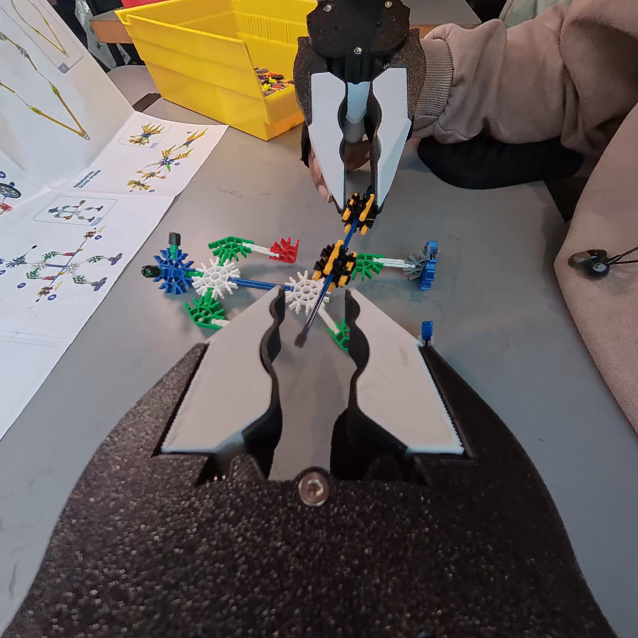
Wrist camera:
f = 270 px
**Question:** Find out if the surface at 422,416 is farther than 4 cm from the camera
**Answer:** yep

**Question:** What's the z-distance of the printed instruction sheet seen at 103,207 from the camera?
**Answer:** 29.9 cm

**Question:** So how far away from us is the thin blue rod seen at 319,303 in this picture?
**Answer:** 16.9 cm

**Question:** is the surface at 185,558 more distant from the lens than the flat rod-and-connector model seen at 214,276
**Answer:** nope

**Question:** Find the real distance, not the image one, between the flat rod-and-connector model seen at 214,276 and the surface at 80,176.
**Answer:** 27.9 cm

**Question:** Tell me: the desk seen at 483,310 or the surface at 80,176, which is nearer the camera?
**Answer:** the desk seen at 483,310

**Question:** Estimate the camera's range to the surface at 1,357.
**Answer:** 19.9 cm

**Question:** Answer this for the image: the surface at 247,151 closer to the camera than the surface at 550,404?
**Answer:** nope

